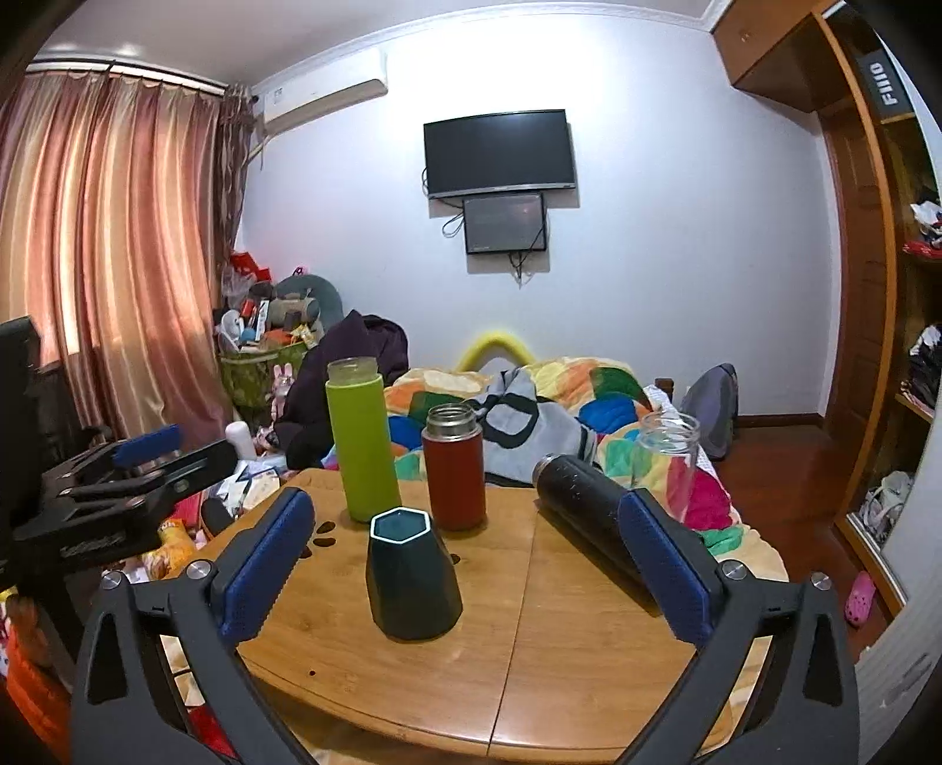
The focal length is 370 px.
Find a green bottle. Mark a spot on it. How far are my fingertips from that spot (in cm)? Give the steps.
Where the fingertips would meet: at (465, 491), depth ~ 12.9 cm
Green bottle: at (354, 383), depth ~ 35.9 cm
Forward = object depth - fingertip depth = 35.9 - 12.9 = 23.0 cm
Right of the fingertips ~ -11.0 cm
Down from the fingertips ~ -4.4 cm
Straight-line distance = sqrt(forward**2 + right**2 + down**2) = sqrt(23.0**2 + (-11.0)**2 + (-4.4)**2) = 25.9 cm
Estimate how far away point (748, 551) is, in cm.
37.0
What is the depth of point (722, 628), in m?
0.047
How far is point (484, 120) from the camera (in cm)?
146.6
